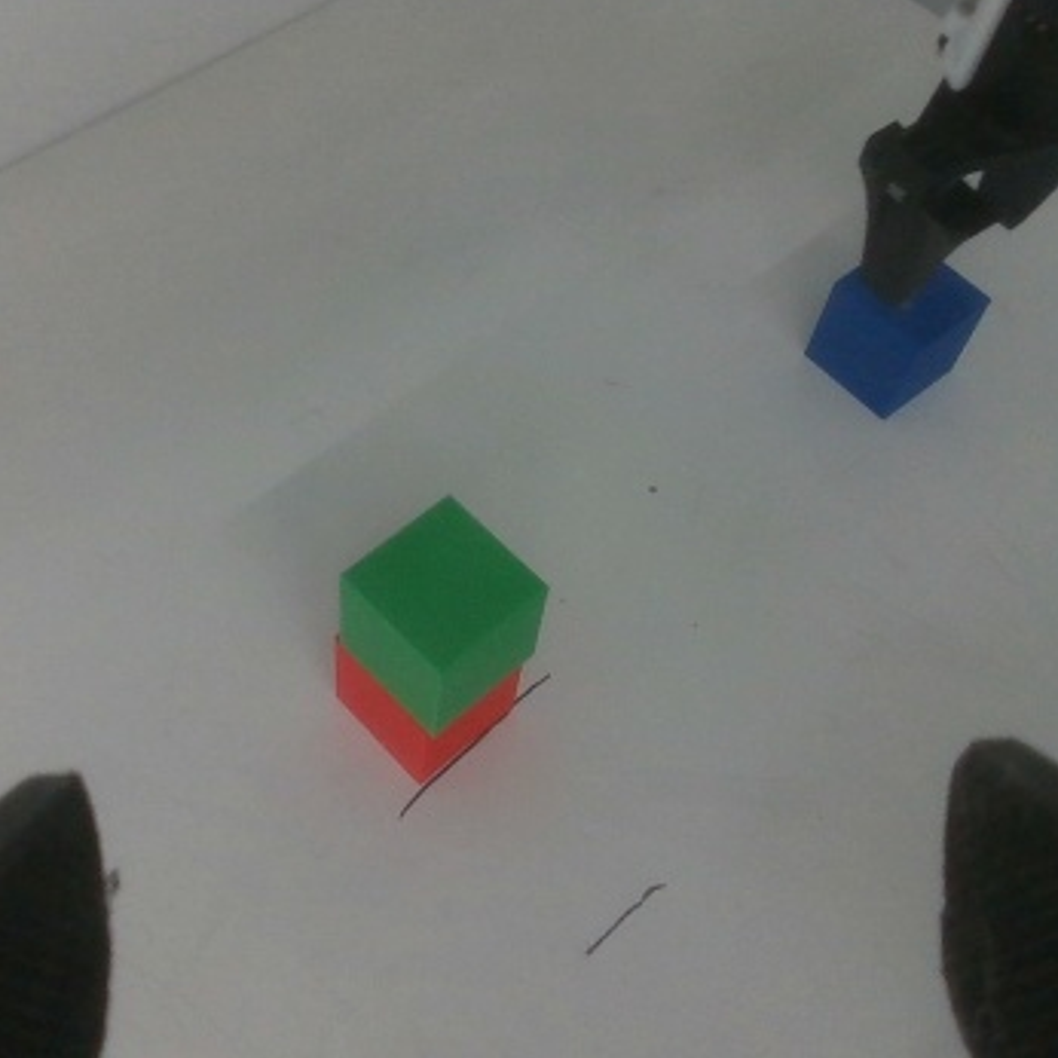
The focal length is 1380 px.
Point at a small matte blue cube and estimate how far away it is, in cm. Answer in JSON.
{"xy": [885, 347], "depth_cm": 61.4}
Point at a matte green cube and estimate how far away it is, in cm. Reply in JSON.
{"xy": [441, 591], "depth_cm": 44.9}
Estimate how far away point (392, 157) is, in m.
0.724
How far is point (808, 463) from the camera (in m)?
0.627
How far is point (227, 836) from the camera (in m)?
0.514
